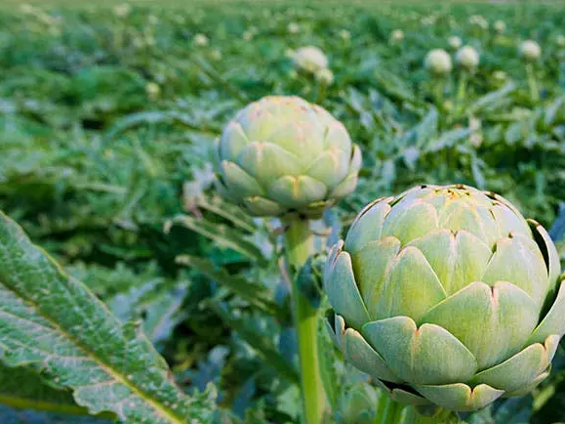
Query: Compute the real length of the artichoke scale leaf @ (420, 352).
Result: 2.0 inches
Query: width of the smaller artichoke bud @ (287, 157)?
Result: 3.4 inches
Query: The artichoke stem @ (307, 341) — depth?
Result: 20.9 inches
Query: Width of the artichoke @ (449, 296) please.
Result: 4.2 inches
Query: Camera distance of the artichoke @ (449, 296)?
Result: 13.9 inches
